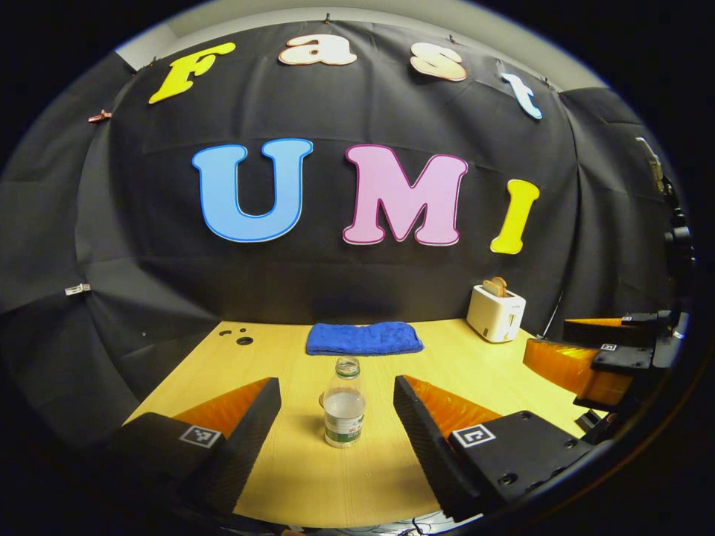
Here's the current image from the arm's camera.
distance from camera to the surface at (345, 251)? Roughly 67.3 centimetres
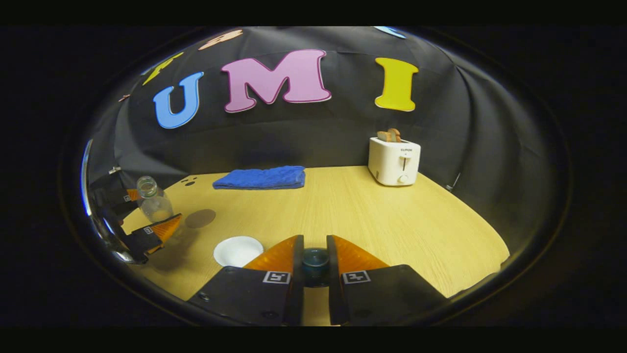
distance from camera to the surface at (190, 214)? Roughly 37.1 centimetres
